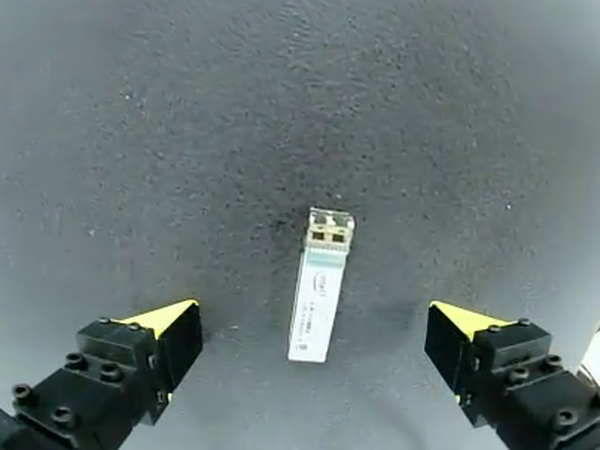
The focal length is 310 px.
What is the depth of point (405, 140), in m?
0.103
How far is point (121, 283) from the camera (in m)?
0.102
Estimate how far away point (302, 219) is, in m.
0.104
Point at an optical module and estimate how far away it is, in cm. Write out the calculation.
Location: (320, 285)
Edge pixels: (297, 282), (339, 290)
Apparent size = √((339 - 297)² + (290 - 282)²) = 43 px
Physical size ≈ 1.4 cm
Distance from the camera = focal length × physical size / apparent size = 310 × 1.4 / 43 = 10.1 cm
